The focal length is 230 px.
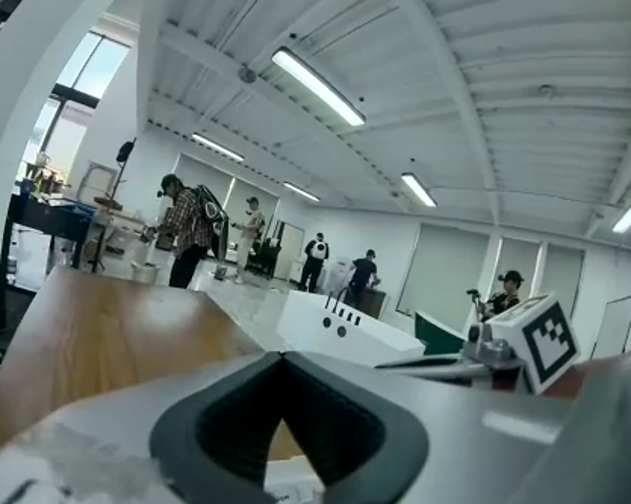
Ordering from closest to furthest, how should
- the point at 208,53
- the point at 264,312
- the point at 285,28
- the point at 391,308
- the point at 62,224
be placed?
the point at 62,224
the point at 285,28
the point at 208,53
the point at 264,312
the point at 391,308

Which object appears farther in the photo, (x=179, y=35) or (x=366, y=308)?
(x=366, y=308)

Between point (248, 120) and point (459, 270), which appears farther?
point (459, 270)

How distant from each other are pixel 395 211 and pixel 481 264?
6.606ft

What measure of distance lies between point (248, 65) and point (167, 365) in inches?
104.11

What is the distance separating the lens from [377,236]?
5.145 metres

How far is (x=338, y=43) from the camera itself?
1.566 metres

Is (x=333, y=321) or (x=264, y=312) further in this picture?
(x=264, y=312)

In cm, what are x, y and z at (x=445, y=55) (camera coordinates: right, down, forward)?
(102.5, -140.1, 127.3)

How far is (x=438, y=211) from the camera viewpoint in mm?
4537

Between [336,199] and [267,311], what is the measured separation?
303.5 centimetres

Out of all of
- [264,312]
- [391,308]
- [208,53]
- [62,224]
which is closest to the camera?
[62,224]

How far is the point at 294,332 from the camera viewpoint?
2.601 meters

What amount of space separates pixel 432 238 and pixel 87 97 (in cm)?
839.6

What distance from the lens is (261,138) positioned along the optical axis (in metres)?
3.873

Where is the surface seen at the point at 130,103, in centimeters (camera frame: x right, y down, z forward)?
(-411.6, -341.5, 355.0)

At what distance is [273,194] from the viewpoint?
4.776 meters

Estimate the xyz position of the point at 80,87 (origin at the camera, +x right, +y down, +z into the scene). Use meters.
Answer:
(-5.251, -3.814, 2.784)

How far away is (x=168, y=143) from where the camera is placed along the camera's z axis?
423.3cm

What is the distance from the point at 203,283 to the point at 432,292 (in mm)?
4263

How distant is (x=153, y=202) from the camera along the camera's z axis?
4310 mm

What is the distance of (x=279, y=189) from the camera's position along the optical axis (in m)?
4.806

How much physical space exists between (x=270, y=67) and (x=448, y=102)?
189.7cm
